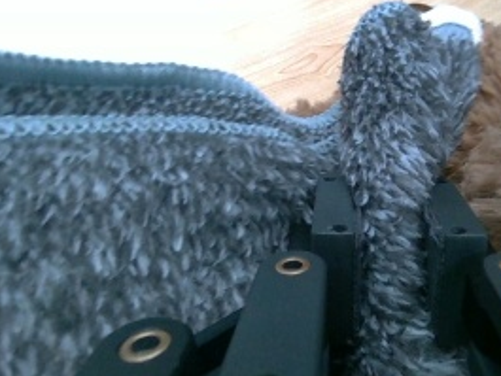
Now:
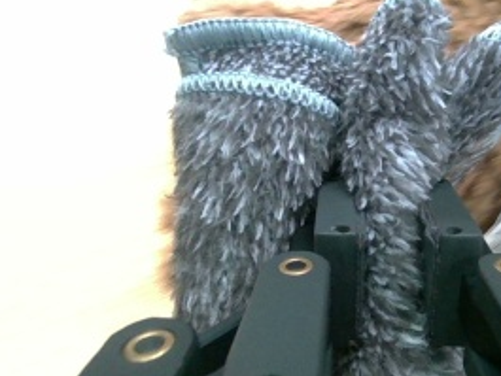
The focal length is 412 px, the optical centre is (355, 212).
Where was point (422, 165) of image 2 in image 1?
moved
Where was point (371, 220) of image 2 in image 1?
moved
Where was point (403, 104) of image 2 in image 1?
moved
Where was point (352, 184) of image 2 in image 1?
moved
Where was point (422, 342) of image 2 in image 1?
moved
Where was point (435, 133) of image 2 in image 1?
moved
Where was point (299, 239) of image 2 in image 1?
on the gripper
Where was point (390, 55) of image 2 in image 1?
moved
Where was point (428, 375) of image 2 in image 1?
moved
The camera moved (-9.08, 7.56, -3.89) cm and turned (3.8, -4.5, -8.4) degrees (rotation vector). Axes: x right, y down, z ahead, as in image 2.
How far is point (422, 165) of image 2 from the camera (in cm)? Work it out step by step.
In image 1: it moved, so can't triangulate
Depth by eye ≈ 9.6 cm
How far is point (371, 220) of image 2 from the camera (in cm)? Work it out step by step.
In image 1: it moved, so can't triangulate
Depth by eye ≈ 9.1 cm
